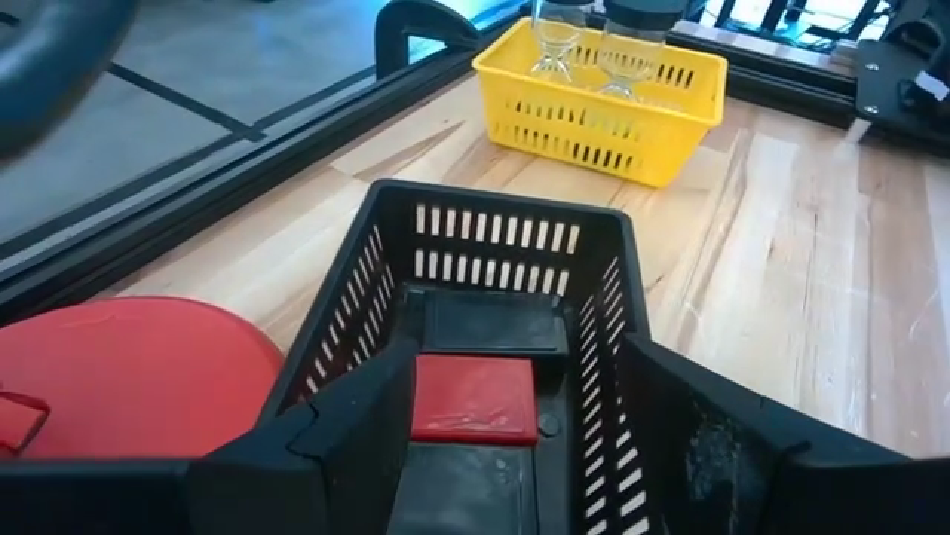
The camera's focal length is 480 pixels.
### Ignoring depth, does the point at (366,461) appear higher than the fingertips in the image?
no

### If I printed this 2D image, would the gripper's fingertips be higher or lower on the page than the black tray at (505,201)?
lower

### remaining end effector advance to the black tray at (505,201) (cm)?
11.0

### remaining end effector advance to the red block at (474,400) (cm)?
5.5

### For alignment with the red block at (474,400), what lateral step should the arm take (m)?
left 0.012

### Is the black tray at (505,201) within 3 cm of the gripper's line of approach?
yes

